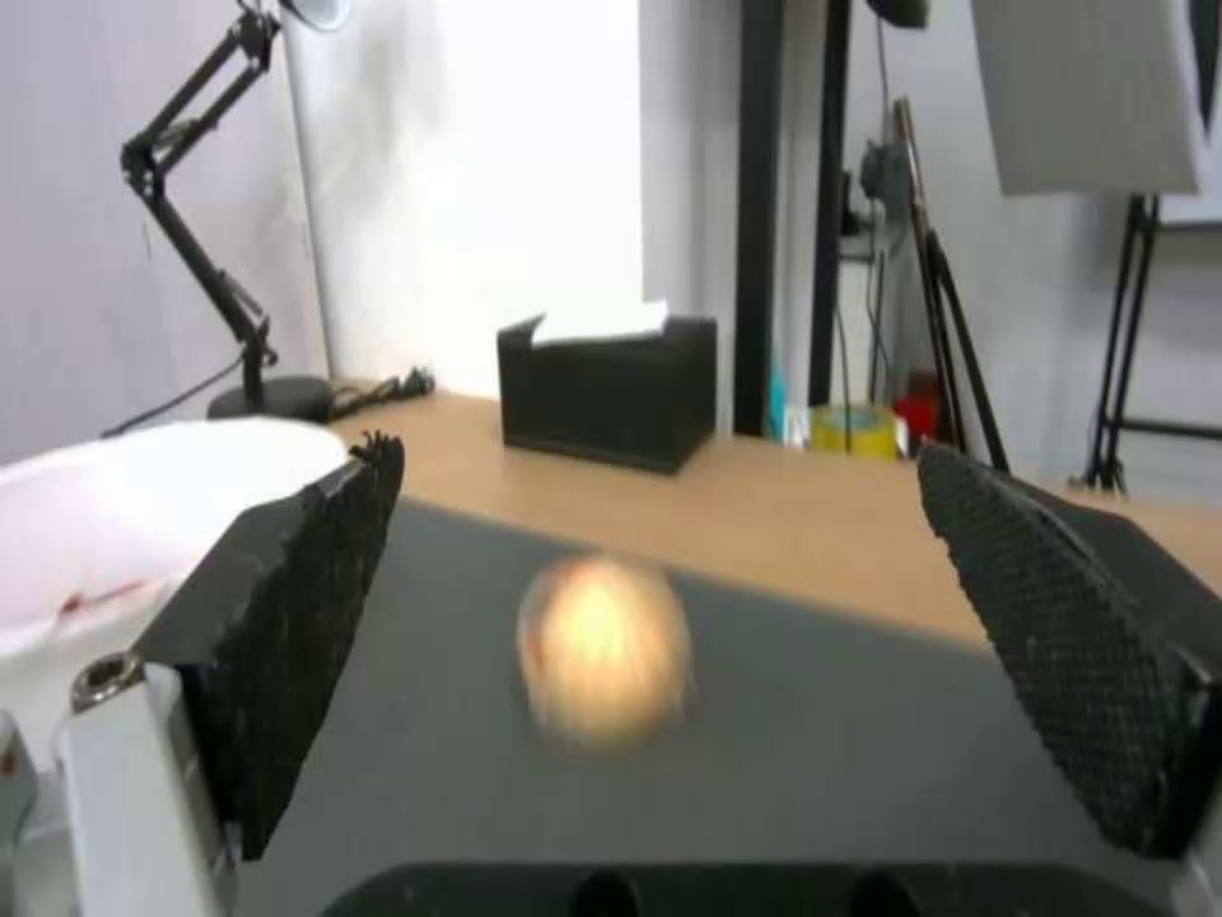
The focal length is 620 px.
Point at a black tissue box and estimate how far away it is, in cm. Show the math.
Location: (610, 389)
Edges: (498, 369), (715, 394)
Size in the image = √((715 − 498)² + (394 − 369)²) = 218 px
True size ≈ 22.7 cm
Depth = focal length × true size ÷ size in the image = 620 × 22.7 ÷ 218 = 64.6 cm
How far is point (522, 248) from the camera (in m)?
0.77
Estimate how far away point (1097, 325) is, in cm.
236.2
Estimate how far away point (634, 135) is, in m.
0.67
